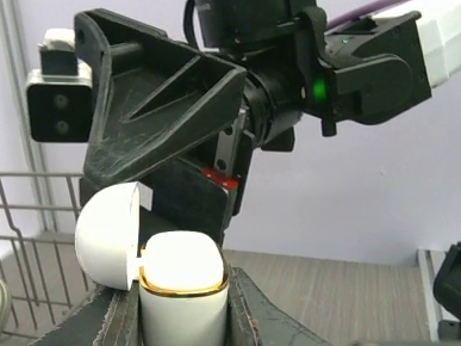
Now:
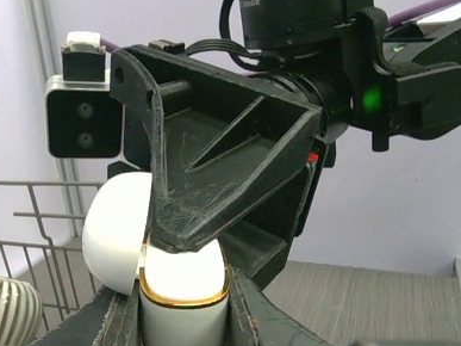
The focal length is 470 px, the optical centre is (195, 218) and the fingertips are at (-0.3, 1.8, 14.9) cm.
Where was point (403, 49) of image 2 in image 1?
[350, 42]
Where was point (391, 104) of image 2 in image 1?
[332, 93]
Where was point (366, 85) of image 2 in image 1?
[315, 76]
